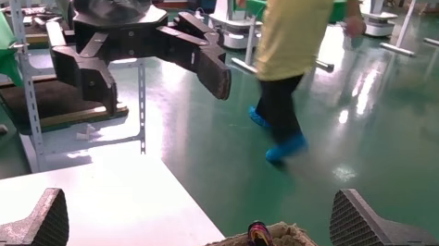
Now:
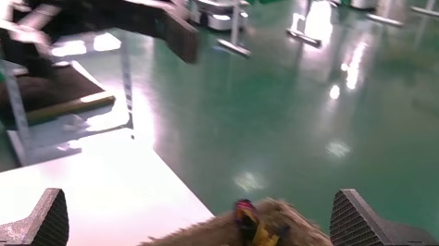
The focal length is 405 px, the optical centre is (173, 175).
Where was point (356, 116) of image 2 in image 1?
[364, 141]
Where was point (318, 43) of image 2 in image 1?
[329, 68]
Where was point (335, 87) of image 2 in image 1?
[344, 112]
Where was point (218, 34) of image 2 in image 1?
[231, 52]
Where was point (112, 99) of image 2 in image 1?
[125, 110]
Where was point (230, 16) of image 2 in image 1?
[245, 36]
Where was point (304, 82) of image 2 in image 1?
[314, 105]
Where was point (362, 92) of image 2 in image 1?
[371, 118]
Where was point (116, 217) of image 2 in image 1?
[125, 229]
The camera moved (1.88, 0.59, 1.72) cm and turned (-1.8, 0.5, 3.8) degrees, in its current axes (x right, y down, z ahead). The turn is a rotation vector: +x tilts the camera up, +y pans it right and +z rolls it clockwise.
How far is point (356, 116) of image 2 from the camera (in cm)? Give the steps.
Match in image 1: (364, 141)
Lens distortion: small
Without the rotation = (364, 141) rotated by (1.8, -0.5, -3.8) degrees = (357, 116)
Parallax in x = 357 − 356 = 1 px, too small to triangulate
Estimated depth ≈ 296.1 cm
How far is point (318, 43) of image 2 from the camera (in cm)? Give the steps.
Match in image 1: (329, 68)
Lens distortion: small
Without the rotation = (329, 68) rotated by (1.8, -0.5, -3.8) degrees = (318, 45)
Parallax in y = 45 − 43 = 2 px, too small to triangulate
Estimated depth ≈ 437.4 cm
